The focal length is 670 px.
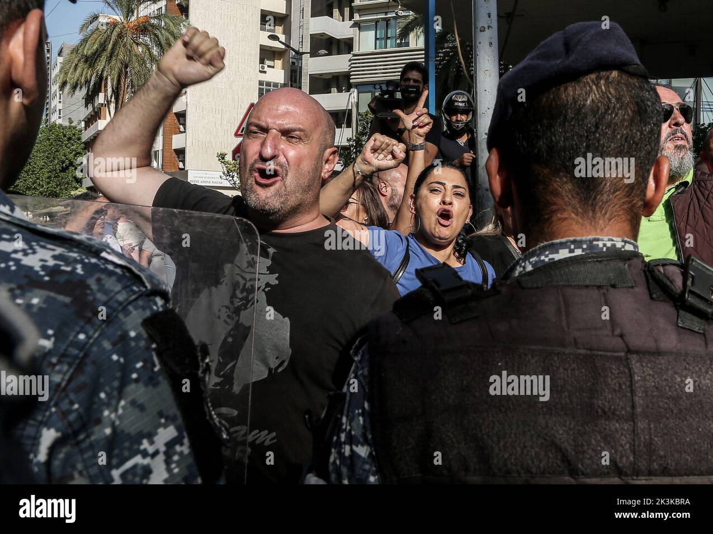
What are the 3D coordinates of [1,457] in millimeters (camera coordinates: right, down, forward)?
(-530, 286, 999)

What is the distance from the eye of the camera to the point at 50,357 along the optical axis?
102cm

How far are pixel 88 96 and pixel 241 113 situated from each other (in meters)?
21.3

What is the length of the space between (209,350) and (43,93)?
688 millimetres

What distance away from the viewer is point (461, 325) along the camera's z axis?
4.95 ft

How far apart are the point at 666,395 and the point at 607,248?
0.35m

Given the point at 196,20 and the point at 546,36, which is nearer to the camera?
the point at 546,36

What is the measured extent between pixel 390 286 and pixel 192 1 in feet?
176

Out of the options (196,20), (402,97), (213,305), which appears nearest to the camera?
(213,305)

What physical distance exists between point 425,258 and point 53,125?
5121 cm

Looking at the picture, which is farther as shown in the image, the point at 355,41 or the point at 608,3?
the point at 355,41

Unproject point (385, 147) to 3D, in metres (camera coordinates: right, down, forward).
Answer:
(0.16, -0.65, 3.64)

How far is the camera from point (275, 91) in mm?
3243

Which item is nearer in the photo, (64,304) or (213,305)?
(64,304)

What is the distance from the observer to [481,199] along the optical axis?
17.1 ft

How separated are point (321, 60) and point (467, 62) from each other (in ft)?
104

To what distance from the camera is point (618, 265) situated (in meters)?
1.53

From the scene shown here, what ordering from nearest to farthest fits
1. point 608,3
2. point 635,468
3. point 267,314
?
point 635,468, point 267,314, point 608,3

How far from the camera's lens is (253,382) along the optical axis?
2483 mm

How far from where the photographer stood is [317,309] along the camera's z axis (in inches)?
106

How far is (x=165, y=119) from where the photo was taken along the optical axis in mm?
2994

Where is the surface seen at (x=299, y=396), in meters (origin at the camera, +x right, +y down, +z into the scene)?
(-0.22, 0.50, 2.56)

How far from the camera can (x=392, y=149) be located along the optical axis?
363 centimetres
